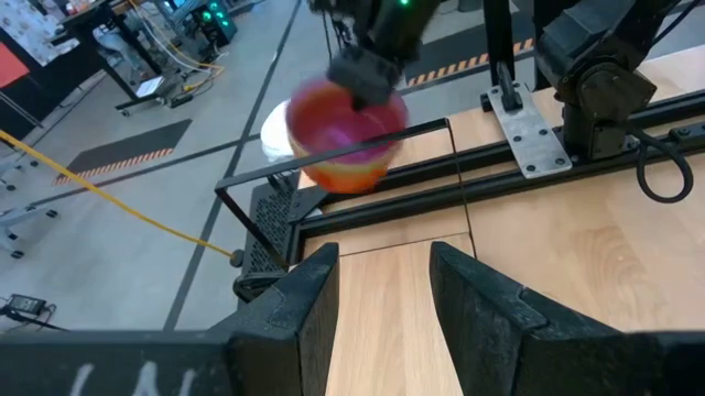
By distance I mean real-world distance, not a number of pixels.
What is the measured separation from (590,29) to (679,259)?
0.706 feet

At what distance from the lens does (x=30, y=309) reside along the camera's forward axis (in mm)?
1998

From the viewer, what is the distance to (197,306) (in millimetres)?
1628

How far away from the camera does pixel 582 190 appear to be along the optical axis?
38.8 cm

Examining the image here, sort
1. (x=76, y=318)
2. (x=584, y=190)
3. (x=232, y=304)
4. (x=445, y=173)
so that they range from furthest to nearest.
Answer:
(x=76, y=318) → (x=232, y=304) → (x=445, y=173) → (x=584, y=190)

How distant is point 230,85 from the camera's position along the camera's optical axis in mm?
3260

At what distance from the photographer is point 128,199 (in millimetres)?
2544

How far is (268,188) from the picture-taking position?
1058 millimetres

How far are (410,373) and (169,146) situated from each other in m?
3.060

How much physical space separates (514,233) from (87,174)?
371.4 centimetres

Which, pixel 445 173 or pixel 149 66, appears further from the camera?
pixel 149 66

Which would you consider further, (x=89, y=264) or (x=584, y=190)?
(x=89, y=264)

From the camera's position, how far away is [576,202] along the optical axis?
1.249 feet

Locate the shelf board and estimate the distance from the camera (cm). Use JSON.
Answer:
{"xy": [384, 224], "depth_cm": 44.5}

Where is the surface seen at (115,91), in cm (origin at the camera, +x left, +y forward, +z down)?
(303.3, 445.5, -138.7)

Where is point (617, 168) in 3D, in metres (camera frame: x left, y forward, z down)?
(-0.285, 0.384, -0.036)

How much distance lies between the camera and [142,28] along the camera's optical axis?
3571 mm

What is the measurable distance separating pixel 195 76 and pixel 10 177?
2.219 metres
